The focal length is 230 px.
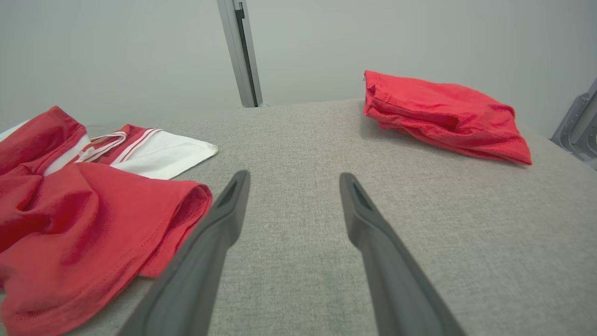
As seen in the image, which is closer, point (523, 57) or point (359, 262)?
point (359, 262)

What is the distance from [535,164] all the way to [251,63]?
59.9 cm

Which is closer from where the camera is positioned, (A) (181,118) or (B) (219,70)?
(A) (181,118)

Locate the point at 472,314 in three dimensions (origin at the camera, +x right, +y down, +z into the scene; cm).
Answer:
(10.1, 8.7, 12.4)

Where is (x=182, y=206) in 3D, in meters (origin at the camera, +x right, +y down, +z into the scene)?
(-0.093, 0.035, 0.185)

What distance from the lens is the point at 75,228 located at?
15.1 cm

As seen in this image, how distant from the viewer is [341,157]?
0.787ft

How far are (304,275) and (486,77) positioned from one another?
0.764 meters

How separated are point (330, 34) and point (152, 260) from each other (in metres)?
0.595

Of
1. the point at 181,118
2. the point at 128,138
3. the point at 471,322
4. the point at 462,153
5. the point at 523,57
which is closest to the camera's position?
the point at 471,322

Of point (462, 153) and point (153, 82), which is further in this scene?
point (153, 82)

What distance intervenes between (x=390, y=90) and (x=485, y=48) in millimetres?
537

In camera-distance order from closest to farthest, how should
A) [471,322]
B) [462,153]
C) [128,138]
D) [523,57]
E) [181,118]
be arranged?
[471,322], [462,153], [128,138], [181,118], [523,57]

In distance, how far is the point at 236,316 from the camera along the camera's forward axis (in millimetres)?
134

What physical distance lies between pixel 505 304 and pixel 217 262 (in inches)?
6.56

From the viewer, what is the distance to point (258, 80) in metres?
0.635

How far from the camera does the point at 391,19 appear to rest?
53.9cm

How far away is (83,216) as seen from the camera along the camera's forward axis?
158 mm

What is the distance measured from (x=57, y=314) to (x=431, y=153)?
1.050ft

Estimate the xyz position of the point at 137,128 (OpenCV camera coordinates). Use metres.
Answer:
(-0.220, -0.050, 0.312)

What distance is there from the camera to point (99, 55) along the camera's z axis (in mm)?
588

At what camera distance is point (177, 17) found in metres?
0.537

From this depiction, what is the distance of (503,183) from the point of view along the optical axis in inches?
7.82
